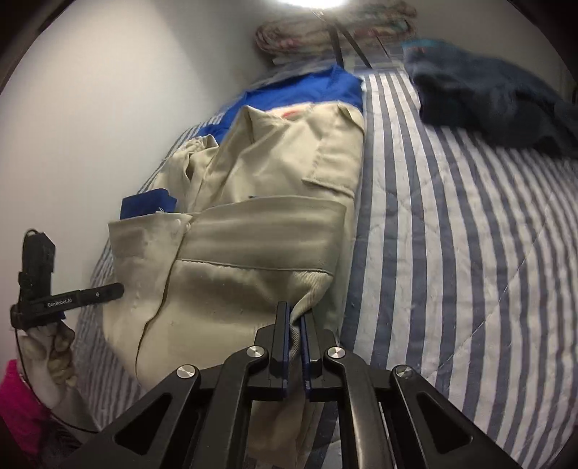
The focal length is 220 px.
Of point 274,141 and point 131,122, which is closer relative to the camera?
point 274,141

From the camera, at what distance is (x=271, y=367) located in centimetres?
7.1

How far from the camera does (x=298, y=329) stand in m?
0.10

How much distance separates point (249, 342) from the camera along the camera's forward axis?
115 millimetres

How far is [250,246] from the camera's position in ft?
0.44

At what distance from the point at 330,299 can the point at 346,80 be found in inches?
13.22

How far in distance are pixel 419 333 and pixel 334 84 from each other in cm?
35.1

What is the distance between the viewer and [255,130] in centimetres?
23.8

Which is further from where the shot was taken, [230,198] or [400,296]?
[230,198]

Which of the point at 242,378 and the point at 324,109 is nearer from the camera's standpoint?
the point at 242,378

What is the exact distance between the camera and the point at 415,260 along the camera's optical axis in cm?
13.7

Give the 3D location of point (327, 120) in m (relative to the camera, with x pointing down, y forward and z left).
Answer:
(-0.146, 0.224, -0.044)

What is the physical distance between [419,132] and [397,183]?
9.8 centimetres

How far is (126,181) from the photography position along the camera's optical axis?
1.393ft

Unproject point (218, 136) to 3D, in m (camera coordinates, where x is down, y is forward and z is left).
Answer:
(-0.200, 0.349, 0.123)

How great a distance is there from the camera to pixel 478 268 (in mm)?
110

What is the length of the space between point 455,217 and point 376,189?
0.07 meters

